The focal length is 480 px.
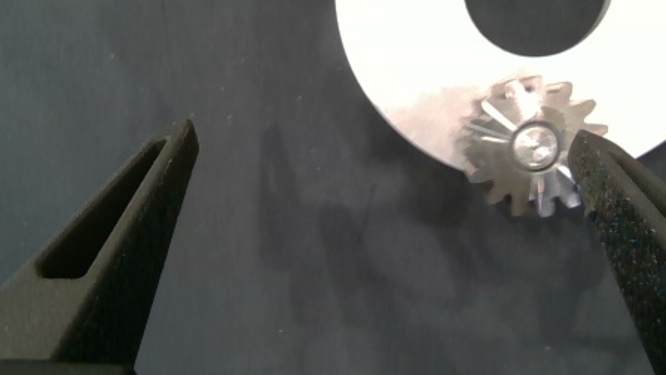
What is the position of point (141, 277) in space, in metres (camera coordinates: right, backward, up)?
(-0.036, -0.093, -0.017)

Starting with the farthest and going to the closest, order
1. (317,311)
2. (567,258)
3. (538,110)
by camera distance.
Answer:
(317,311) → (567,258) → (538,110)

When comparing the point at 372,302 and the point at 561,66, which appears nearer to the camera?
the point at 561,66

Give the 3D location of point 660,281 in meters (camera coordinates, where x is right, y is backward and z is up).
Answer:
(0.059, -0.086, -0.017)

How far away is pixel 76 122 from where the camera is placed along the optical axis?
20.4 centimetres

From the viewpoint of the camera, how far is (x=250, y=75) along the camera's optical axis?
0.188 metres

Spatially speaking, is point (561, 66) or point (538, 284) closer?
point (561, 66)

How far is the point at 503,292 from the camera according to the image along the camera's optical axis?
0.187 m

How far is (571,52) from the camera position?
6.14 inches

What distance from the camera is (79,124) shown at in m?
0.203

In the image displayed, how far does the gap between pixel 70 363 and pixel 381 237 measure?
5.43 inches

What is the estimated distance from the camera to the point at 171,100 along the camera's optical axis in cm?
19.5

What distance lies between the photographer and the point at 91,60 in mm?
198

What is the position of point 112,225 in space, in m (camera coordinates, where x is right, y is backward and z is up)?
(-0.042, -0.093, -0.007)

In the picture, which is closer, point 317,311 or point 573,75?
point 573,75

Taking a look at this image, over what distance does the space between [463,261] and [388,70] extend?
0.258 feet

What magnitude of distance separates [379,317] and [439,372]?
0.106 ft

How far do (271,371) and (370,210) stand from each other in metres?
0.082

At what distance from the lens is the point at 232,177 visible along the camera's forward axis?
0.197 m

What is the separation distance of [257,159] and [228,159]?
12 mm

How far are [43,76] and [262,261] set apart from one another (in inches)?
4.76

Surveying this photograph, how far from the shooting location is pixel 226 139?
0.637 ft

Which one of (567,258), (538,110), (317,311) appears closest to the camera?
(538,110)
